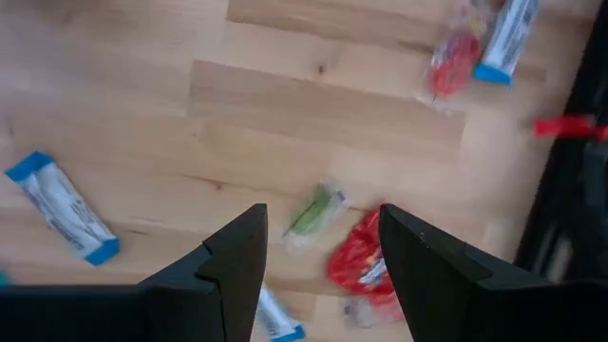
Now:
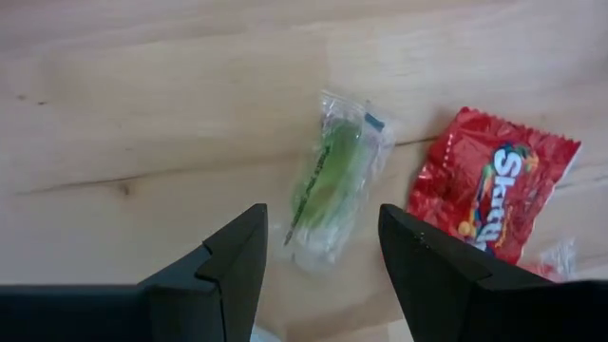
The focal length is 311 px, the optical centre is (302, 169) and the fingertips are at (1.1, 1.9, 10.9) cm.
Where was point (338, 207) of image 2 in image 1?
[311, 229]
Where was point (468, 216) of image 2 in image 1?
[373, 254]
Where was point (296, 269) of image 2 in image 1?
[283, 250]
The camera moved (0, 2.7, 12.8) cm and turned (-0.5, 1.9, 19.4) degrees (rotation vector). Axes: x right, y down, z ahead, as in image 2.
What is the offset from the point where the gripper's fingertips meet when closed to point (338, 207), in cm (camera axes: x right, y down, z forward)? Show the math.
In image 1: (311, 229)
Lens distortion: small
Corrected for the turn = (311, 229) rotated by (0.5, -1.9, -19.4) degrees = (320, 222)
Parallax in x = 320 - 338 = -18 px
Pixels from centre = 320 - 302 = 18 px
Depth = (focal length · move right - pixels from centre · move ahead) / parallax = (311 · 0 - 18 · 12.8) / (-18) = (0 - 230.4) / (-18) = -230.4 / (-18) = 12.8 cm
Right of the camera = (x - centre x) · depth / focal length = (338 - 302) · 12.8 / 311 = 1.5 cm
Down from the camera = (y - centre y) · depth / focal length = (207 - 169) · 12.8 / 311 = 1.6 cm
Offset = (right, down, depth) - fingertips = (1.5, 1.6, 12.8) - (1.1, 1.9, 10.9) = (0.4, -0.3, 1.9) cm
If I closed now, would that point be between the fingertips? no
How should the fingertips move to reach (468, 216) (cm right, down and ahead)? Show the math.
In image 1: (373, 254)
Lens distortion: small
Corrected for the turn = (373, 254) rotated by (0.5, -1.9, -19.4) degrees = (386, 224)
Parallax in x = 386 - 468 = -82 px
Pixels from centre = 386 - 302 = 84 px
Depth = (focal length · move right - pixels from centre · move ahead) / parallax = (311 · 0 - 84 · 12.8) / (-82) = (0 - 1075.2) / (-82) = -1075.2 / (-82) = 13.1 cm
Right of the camera = (x - centre x) · depth / focal length = (468 - 302) · 13.1 / 311 = 7.0 cm
Down from the camera = (y - centre y) · depth / focal length = (216 - 169) · 13.1 / 311 = 2.0 cm
Offset = (right, down, depth) - fingertips = (7.0, 2.0, 13.1) - (1.1, 1.9, 10.9) = (5.9, 0.1, 2.2) cm
If I closed now, would that point be between the fingertips? no
